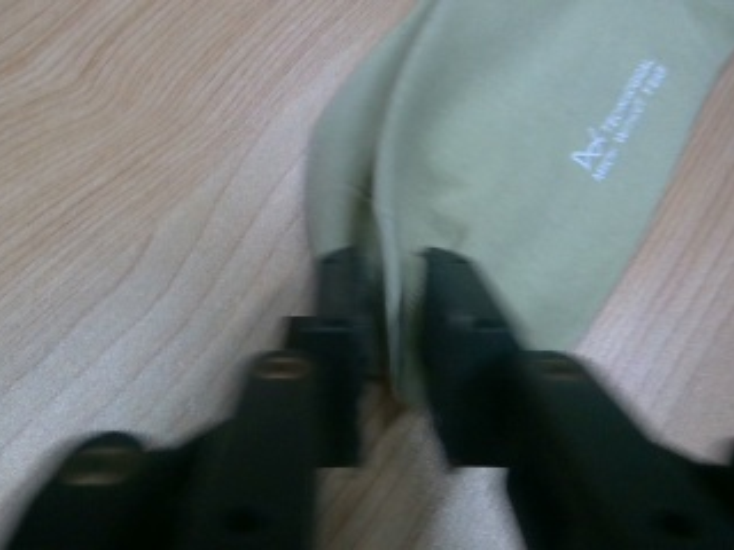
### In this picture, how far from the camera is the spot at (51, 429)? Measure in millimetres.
103

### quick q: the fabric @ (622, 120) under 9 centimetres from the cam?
No.

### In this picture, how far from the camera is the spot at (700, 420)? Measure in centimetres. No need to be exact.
12

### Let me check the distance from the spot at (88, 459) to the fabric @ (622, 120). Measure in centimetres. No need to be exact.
13

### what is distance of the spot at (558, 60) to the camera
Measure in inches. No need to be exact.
5

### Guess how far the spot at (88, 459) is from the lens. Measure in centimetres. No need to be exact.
6

